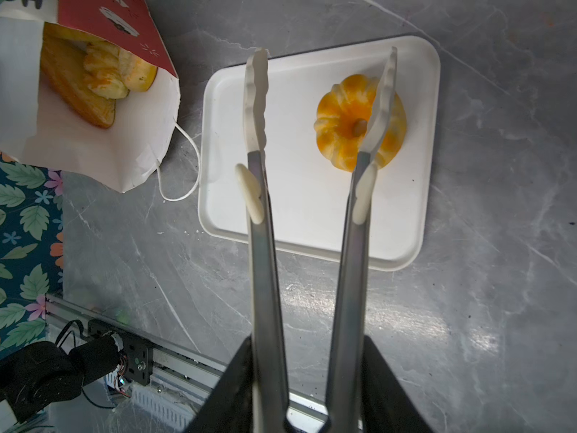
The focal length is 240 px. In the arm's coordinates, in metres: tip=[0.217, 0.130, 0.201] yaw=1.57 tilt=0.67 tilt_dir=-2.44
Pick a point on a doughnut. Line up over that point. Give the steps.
Doughnut: pixel (341, 108)
Spot straight below the gripper: (304, 348)
Offset right in the picture ≈ -0.031 m (measured in the arm's xy plane; from this camera angle, the point appears right of the landing spot)
Offset up in the picture ≈ 0.147 m
Picture right, in the arm's axes = (cos(yaw), sin(yaw)) = (cos(1.57), sin(1.57)) = (0.001, 1.000)
Picture up, in the arm's axes = (-sin(yaw), cos(yaw)) = (-1.000, 0.001)
Move = offset right * picture right + offset up * picture up = -0.031 * (0.001, 1.000) + 0.147 * (-1.000, 0.001) = (-0.147, -0.031) m
Goal = tip + move = (0.217, 0.130) + (-0.147, -0.031) = (0.070, 0.099) m
Distance to move = sqrt((-0.147)^2 + (-0.031)^2) = 0.150 m
Lined up before moving (within 0.02 m)? 0.150 >= 0.02, so no
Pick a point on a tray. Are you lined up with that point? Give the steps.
Tray: pixel (300, 224)
Spot straight below the gripper: (304, 348)
Offset right in the picture ≈ -0.099 m
Offset up in the picture ≈ 0.039 m
Picture right, in the arm's axes = (cos(yaw), sin(yaw)) = (cos(1.57), sin(1.57)) = (0.001, 1.000)
Picture up, in the arm's axes = (-sin(yaw), cos(yaw)) = (-1.000, 0.001)
Move = offset right * picture right + offset up * picture up = -0.099 * (0.001, 1.000) + 0.039 * (-1.000, 0.001) = (-0.039, -0.099) m
Goal = tip + move = (0.217, 0.130) + (-0.039, -0.099) = (0.178, 0.031) m
Distance to move = sqrt((-0.039)^2 + (-0.099)^2) = 0.106 m
Lined up (within 0.02 m)? 0.106 >= 0.02, so no
